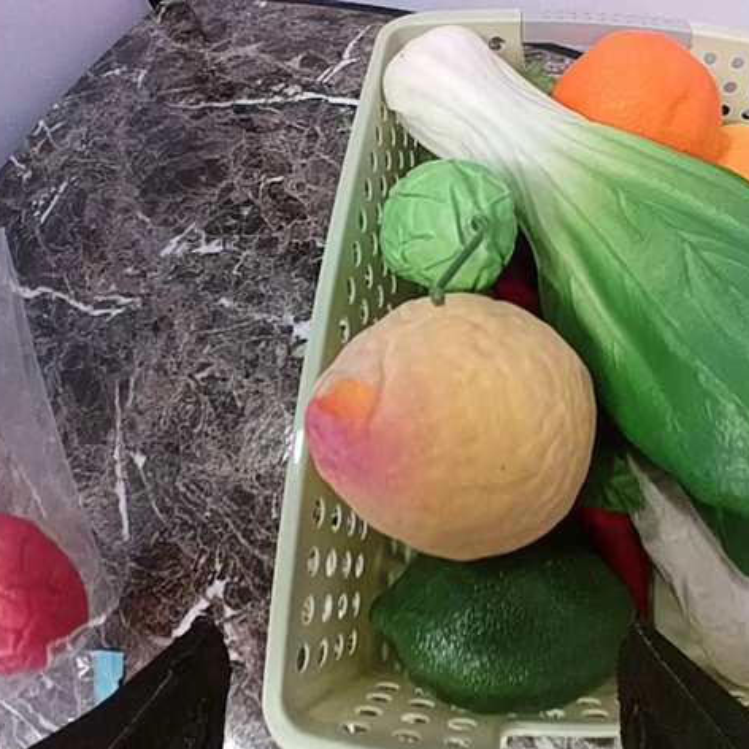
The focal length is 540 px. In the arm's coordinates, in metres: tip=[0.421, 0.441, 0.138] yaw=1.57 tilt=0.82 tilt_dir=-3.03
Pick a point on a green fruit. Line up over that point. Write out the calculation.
Green fruit: pixel (516, 633)
Spot straight below the gripper: (448, 632)
Offset right in the picture ≈ 0.019 m
Offset up in the picture ≈ -0.001 m
Picture right, in the arm's axes = (cos(yaw), sin(yaw)) = (cos(1.57), sin(1.57)) = (0.001, 1.000)
Picture up, in the arm's axes = (-sin(yaw), cos(yaw)) = (-1.000, 0.001)
Move = offset right × picture right + offset up × picture up = 0.019 × (0.001, 1.000) + (-0.001) × (-1.000, 0.001) = (0.001, 0.019) m
New position = tip + move = (0.421, 0.441) + (0.001, 0.019) = (0.422, 0.460) m
Distance to move = √(0.001² + 0.019²) = 0.019 m
Already lined up (within 0.02 m)? 0.019 < 0.02, so yes
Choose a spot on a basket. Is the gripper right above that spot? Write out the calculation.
Basket: pixel (338, 702)
Spot straight below the gripper: (448, 632)
Offset right in the picture ≈ -0.035 m
Offset up in the picture ≈ -0.024 m
Picture right, in the arm's axes = (cos(yaw), sin(yaw)) = (cos(1.57), sin(1.57)) = (0.001, 1.000)
Picture up, in the arm's axes = (-sin(yaw), cos(yaw)) = (-1.000, 0.001)
Move = offset right × picture right + offset up × picture up = -0.035 × (0.001, 1.000) + (-0.024) × (-1.000, 0.001) = (0.024, -0.035) m
New position = tip + move = (0.421, 0.441) + (0.024, -0.035) = (0.445, 0.406) m
Distance to move = √(0.024² + (-0.035)²) = 0.042 m
Lined up (within 0.02 m)? 0.042 ≥ 0.02, so no
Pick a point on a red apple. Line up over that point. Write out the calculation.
Red apple: pixel (8, 595)
Spot straight below the gripper: (448, 632)
Offset right in the picture ≈ -0.156 m
Offset up in the picture ≈ -0.003 m
Picture right, in the arm's axes = (cos(yaw), sin(yaw)) = (cos(1.57), sin(1.57)) = (0.001, 1.000)
Picture up, in the arm's axes = (-sin(yaw), cos(yaw)) = (-1.000, 0.001)
Move = offset right × picture right + offset up × picture up = -0.156 × (0.001, 1.000) + (-0.003) × (-1.000, 0.001) = (0.003, -0.156) m
New position = tip + move = (0.421, 0.441) + (0.003, -0.156) = (0.424, 0.285) m
Distance to move = √(0.003² + (-0.156)²) = 0.156 m
Already lined up (within 0.02 m)? 0.156 ≥ 0.02, so no
